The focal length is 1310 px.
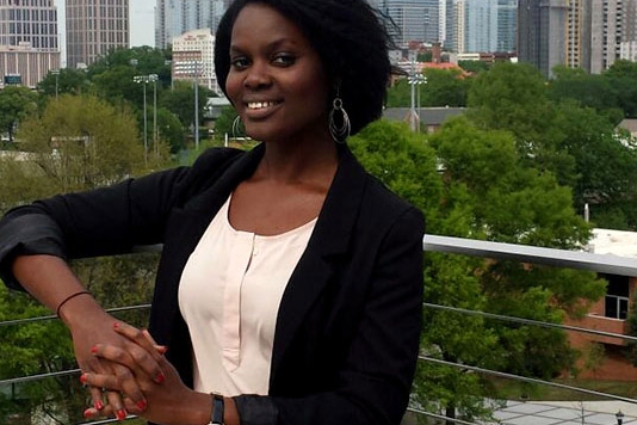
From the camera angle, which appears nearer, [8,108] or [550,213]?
[550,213]

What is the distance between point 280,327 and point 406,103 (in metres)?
62.7

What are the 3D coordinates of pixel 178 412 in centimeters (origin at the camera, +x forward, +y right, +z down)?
(144, -15, 22)

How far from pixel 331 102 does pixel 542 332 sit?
20544 millimetres

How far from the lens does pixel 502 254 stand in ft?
7.30

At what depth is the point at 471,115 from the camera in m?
45.5

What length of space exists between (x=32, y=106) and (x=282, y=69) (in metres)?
52.5

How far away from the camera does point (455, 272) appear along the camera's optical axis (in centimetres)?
1911

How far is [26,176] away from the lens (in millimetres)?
25689

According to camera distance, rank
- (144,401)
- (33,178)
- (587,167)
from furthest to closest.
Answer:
(587,167)
(33,178)
(144,401)

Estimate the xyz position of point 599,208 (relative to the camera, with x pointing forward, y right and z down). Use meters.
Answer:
(42.91, 9.18, -0.14)

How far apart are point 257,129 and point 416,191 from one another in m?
18.9

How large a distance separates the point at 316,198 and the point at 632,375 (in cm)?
2523

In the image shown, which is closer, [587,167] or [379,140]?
[379,140]

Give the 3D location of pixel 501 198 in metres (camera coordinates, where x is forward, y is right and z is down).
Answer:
(24.19, 3.38, -0.25)

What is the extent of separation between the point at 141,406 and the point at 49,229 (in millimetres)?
496

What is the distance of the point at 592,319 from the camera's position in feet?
87.4

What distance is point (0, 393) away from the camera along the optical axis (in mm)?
17558

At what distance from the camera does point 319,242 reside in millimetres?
1593

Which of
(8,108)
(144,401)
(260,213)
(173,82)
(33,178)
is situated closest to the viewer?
(144,401)

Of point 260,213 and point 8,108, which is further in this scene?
point 8,108

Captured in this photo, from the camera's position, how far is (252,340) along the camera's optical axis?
1591mm

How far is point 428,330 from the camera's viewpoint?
710 inches
